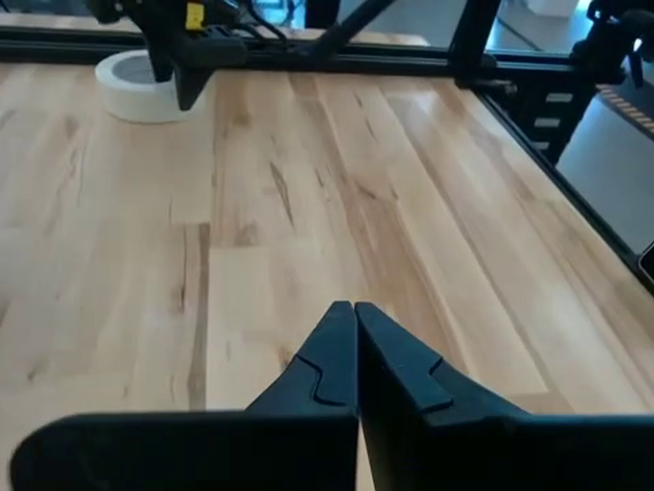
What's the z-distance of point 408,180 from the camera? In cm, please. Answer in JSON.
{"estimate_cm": 45.6}
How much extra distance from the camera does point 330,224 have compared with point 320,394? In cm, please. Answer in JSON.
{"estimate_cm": 32.9}
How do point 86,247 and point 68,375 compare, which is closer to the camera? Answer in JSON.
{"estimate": "point 68,375"}
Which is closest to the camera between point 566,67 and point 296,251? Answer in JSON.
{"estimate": "point 296,251"}
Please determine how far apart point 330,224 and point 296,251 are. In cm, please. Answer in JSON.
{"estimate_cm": 4.7}
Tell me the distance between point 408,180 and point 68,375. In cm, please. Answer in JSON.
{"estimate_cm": 34.1}
